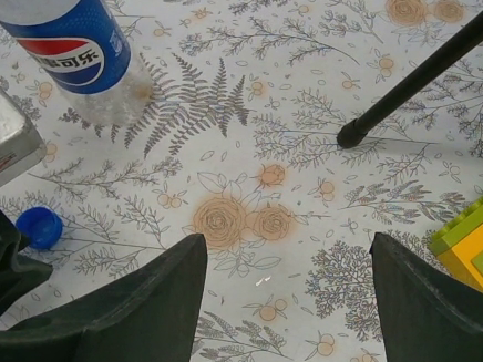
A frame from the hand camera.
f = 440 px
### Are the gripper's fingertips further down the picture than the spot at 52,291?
No.

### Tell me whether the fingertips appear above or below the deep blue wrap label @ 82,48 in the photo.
Below.

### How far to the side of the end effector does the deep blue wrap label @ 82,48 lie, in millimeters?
Left: 126 millimeters.

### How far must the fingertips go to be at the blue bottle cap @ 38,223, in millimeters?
Approx. 248 millimeters.

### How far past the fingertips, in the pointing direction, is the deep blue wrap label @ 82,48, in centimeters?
Approx. 15 centimeters.

